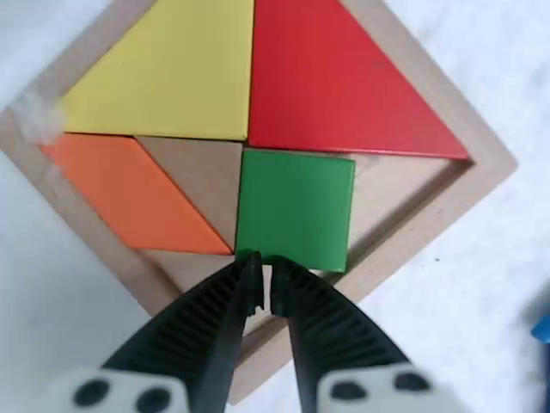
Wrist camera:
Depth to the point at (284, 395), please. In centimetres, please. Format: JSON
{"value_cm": 13.5}
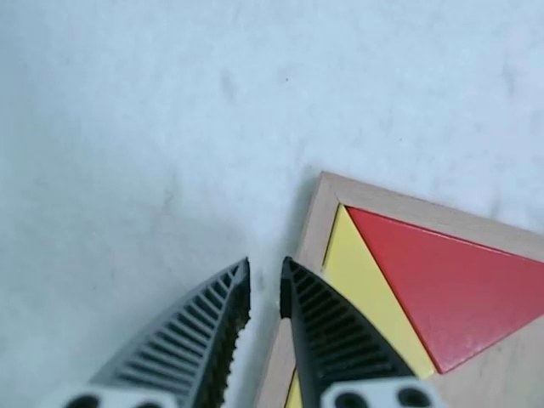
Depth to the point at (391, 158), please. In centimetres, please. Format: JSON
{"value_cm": 14.9}
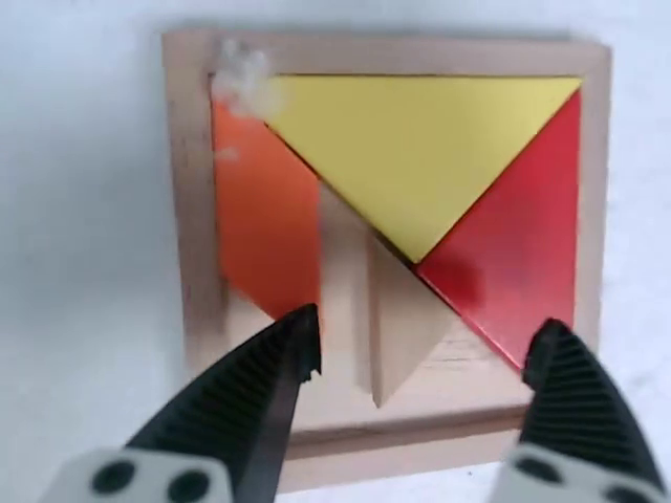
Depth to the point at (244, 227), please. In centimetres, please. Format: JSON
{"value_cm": 11.6}
